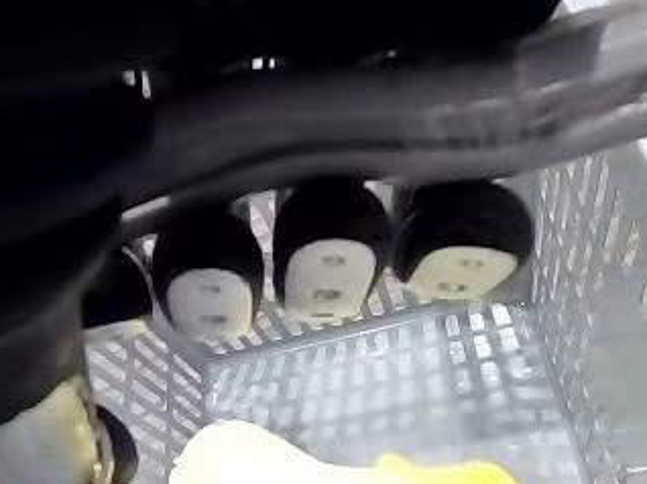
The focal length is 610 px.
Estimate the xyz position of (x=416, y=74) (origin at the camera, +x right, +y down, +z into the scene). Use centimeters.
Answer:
(1.0, -1.9, 8.1)

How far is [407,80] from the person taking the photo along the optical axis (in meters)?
0.08

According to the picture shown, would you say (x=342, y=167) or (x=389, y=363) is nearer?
(x=342, y=167)

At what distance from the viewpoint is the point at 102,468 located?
9.2 cm

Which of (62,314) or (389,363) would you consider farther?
(389,363)

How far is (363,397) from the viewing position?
387mm

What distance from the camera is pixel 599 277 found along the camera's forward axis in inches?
9.67

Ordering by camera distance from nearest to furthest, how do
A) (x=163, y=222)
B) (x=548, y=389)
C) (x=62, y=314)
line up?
1. (x=62, y=314)
2. (x=163, y=222)
3. (x=548, y=389)

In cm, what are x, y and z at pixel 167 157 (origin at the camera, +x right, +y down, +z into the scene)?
(-2.0, -1.1, 7.9)

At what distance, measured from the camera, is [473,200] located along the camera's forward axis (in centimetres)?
9.5

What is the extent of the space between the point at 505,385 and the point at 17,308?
0.35 metres

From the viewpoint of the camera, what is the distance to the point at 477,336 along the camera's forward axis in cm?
39.3

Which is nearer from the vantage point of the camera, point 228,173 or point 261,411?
point 228,173

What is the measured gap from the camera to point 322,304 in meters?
0.10

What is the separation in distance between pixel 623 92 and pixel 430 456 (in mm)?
309

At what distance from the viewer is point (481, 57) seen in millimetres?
81

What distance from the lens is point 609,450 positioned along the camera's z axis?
28.3 centimetres

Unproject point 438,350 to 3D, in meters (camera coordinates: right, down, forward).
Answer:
(0.070, 0.068, 0.395)

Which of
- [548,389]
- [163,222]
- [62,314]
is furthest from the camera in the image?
[548,389]

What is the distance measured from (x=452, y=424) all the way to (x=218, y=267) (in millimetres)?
308

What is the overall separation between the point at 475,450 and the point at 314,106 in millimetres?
316

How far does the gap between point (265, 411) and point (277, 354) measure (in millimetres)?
42
